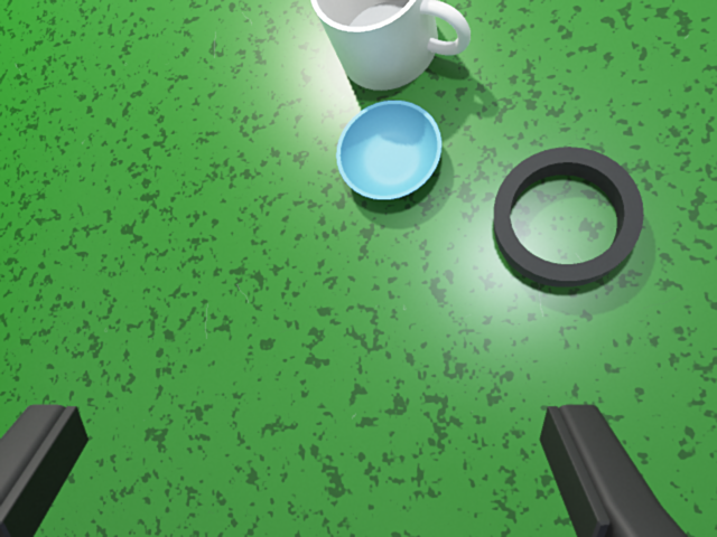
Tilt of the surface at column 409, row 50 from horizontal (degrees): 90
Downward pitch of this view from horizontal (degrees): 71
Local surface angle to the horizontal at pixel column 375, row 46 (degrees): 90
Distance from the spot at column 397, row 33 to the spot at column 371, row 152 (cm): 9.5
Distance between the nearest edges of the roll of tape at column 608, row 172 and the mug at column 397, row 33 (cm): 10.1
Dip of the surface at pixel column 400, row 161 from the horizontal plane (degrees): 0
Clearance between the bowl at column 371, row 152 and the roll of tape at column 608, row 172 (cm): 5.1
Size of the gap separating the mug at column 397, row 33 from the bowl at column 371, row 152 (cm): 2.4
